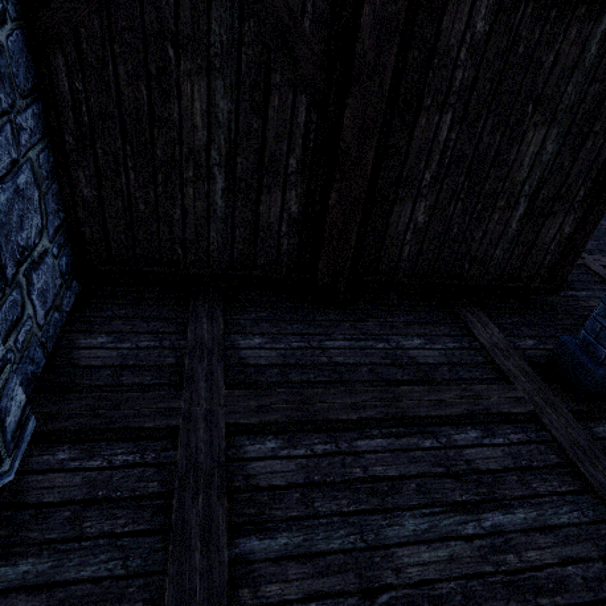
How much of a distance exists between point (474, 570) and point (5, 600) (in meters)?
2.49

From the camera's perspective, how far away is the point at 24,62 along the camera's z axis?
10.2 feet

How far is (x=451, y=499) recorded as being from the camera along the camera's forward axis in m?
2.77

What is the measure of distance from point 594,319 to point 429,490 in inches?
91.0

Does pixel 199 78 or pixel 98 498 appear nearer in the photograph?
pixel 98 498

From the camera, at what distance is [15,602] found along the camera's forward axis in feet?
6.52

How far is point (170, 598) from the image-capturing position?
6.71ft

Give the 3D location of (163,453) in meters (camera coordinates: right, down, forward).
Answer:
(-0.93, 1.02, 2.80)

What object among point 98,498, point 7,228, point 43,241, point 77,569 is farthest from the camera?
point 43,241

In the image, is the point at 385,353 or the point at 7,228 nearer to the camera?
the point at 7,228

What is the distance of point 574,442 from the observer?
3322 mm

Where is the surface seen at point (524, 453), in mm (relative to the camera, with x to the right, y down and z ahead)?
(1748, 1194, 3202)

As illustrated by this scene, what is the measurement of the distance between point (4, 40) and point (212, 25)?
1.35 meters

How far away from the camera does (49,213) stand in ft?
11.6

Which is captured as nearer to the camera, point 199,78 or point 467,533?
point 467,533

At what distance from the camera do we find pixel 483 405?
356cm

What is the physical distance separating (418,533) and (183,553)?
1.41 meters

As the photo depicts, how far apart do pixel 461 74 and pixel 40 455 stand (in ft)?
14.2

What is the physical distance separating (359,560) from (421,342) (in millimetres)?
2404

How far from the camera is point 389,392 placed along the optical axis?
3548 millimetres

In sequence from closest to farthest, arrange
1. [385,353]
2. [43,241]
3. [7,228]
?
[7,228]
[43,241]
[385,353]

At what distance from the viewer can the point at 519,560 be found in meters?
2.46

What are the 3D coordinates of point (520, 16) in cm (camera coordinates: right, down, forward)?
(178, -231, 359)
